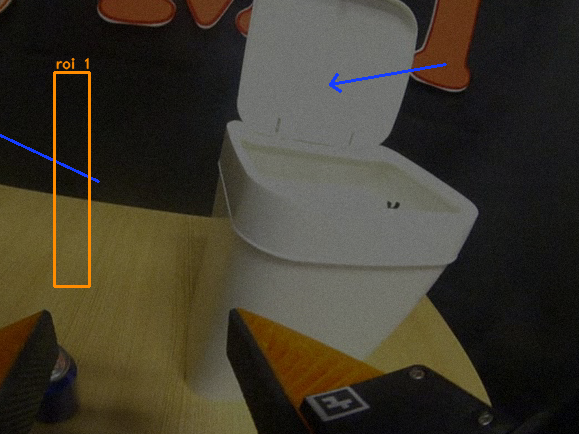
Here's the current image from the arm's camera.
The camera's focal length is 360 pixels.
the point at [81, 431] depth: 25 cm
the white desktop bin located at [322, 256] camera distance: 22 cm
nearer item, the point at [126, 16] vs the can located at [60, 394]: The can located at [60, 394]
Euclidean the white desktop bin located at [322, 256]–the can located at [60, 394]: 23 cm
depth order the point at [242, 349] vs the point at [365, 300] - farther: The point at [365, 300]
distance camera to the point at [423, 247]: 24 cm
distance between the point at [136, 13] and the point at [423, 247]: 49 cm
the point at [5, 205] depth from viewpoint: 51 cm
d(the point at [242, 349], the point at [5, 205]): 64 cm
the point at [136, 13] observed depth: 40 cm
